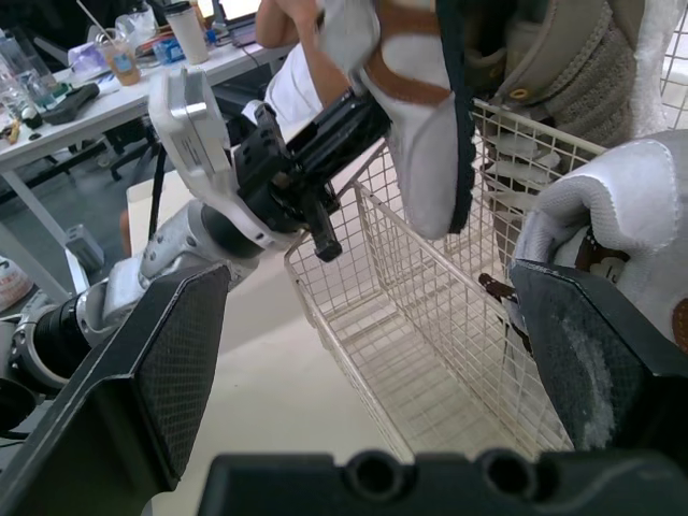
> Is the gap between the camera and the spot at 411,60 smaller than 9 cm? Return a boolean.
false
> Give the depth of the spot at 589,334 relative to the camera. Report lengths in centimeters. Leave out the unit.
7.1
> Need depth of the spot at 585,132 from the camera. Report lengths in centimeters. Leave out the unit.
20.7
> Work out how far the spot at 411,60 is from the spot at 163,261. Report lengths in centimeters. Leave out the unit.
17.9
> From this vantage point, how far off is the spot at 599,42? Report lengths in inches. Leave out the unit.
7.2
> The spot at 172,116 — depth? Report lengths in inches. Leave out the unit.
6.8
